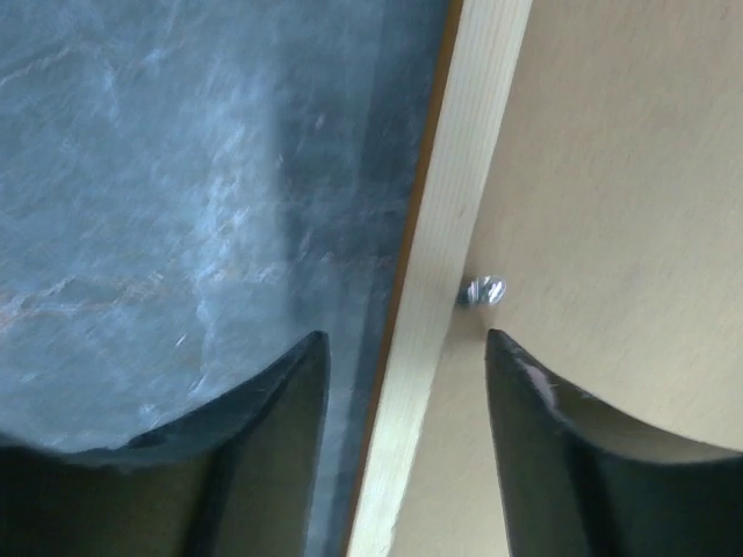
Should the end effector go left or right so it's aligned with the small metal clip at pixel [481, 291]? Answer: right
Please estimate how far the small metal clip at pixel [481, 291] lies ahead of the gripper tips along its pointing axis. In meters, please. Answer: approximately 0.017 metres
